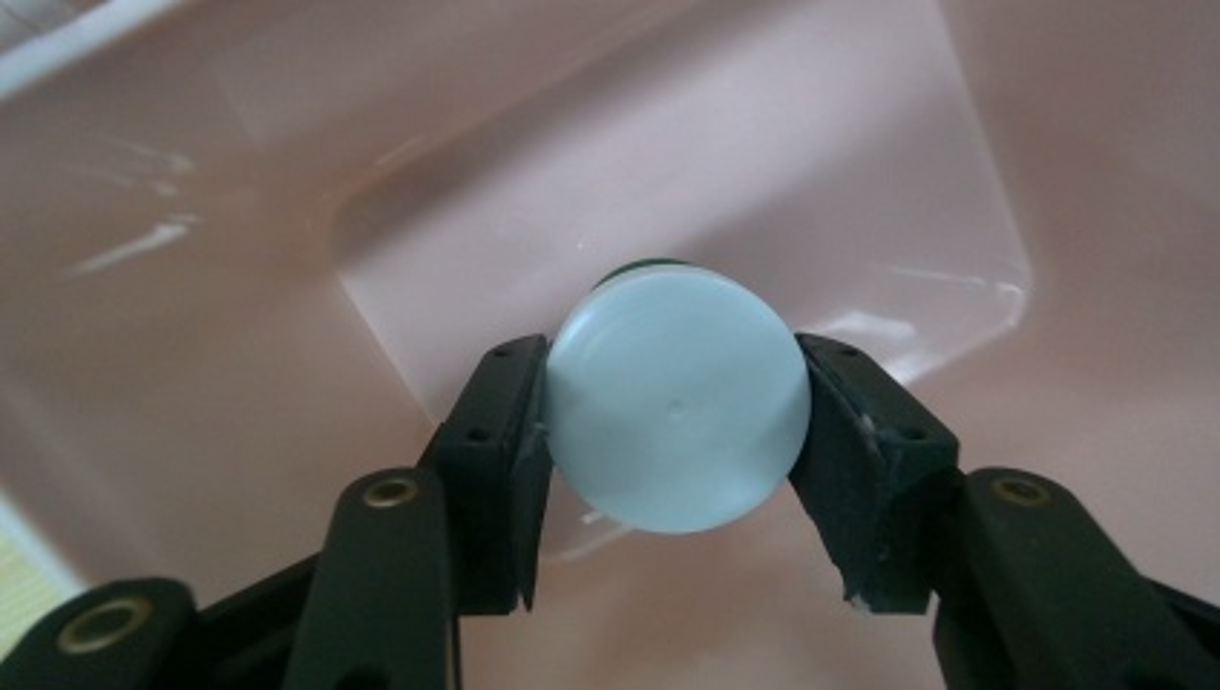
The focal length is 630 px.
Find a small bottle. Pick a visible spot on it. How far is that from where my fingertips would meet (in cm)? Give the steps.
Where the fingertips would meet: pixel (666, 381), depth ≈ 11.2 cm
Small bottle: pixel (677, 424), depth ≈ 9.3 cm
Ahead = object depth − fingertip depth = 9.3 − 11.2 = -1.9 cm
Right of the fingertips ≈ 0.0 cm
Down from the fingertips ≈ 0.5 cm
Total distance = √(ahead² + right² + down²) = √((-1.9)² + 0.0² + 0.5²) = 2.0 cm
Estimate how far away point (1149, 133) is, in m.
0.161
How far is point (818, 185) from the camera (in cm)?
20.2
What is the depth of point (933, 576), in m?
0.074
